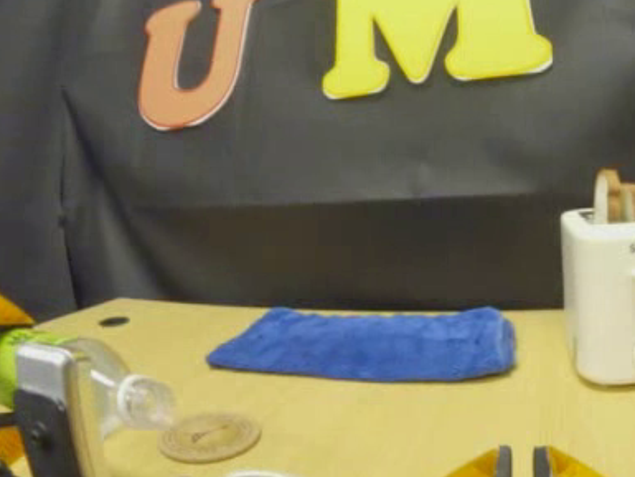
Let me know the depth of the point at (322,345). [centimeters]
Approximately 60.0 cm
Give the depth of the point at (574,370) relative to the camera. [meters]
Approximately 0.452 m
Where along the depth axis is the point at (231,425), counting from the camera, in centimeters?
Approximately 43.6 cm
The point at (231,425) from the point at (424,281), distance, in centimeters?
Approximately 39.1 cm
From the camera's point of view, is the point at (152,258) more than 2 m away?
Nope
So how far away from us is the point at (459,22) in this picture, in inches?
Approximately 26.2 in
